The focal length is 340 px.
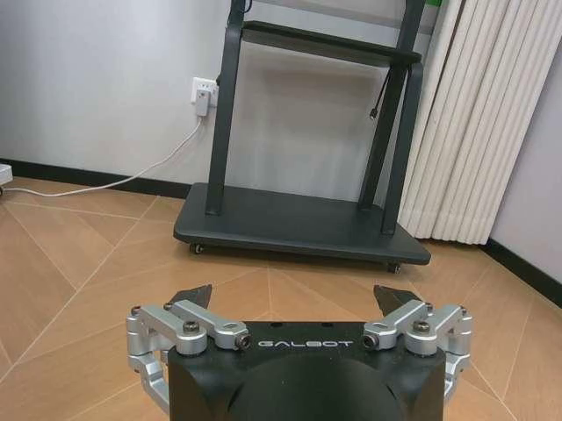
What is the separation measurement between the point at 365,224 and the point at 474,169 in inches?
17.14

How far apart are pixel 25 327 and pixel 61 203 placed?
606mm

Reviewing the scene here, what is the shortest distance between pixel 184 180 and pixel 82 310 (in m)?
0.701

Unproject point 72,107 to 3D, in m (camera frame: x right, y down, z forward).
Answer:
(-0.695, -0.363, 1.165)

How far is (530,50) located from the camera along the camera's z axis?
1037mm

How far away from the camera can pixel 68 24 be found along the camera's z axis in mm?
1078

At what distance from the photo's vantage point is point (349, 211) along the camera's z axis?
118.3cm

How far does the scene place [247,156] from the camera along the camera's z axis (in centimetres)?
125.3

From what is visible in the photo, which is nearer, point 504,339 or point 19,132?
point 504,339

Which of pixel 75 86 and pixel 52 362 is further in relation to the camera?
pixel 75 86

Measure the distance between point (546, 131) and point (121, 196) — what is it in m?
1.431

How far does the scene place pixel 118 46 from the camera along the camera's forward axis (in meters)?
1.108

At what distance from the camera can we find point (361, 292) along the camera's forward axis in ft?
2.841

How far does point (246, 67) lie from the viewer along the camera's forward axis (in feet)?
3.767

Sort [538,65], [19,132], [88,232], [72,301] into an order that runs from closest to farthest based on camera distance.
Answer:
[72,301]
[88,232]
[538,65]
[19,132]

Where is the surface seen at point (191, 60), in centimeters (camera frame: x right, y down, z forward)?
(-27.9, -50.6, 113.4)

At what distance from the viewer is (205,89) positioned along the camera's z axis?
3.797 feet

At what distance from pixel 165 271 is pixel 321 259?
17.24 inches

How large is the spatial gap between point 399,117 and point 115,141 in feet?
3.251

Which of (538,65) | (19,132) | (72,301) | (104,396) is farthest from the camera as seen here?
(19,132)

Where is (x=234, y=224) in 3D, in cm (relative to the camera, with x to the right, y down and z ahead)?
(-11.1, 2.9, 92.7)

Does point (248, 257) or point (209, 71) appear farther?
point (209, 71)

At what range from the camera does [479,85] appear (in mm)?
1077
